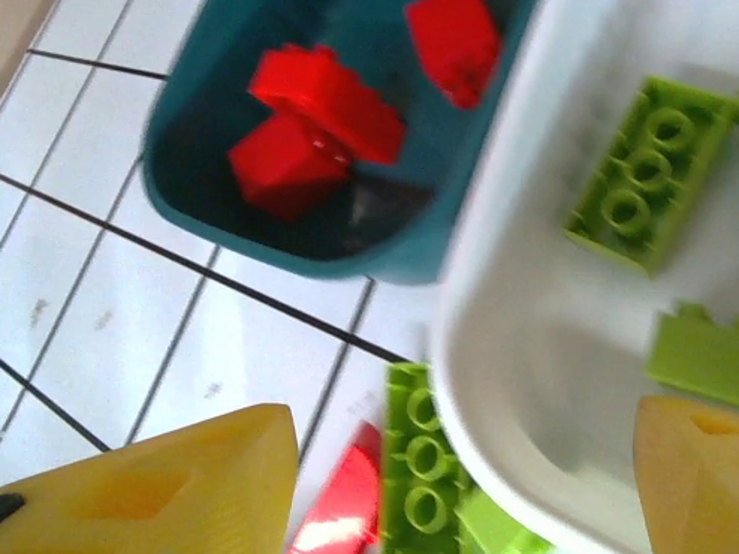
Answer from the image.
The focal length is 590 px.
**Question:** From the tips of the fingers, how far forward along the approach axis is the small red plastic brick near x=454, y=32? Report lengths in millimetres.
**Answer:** 179

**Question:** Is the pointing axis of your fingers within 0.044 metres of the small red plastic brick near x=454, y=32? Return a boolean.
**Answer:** True

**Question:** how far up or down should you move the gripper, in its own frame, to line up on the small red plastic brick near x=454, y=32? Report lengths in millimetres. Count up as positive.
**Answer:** 32

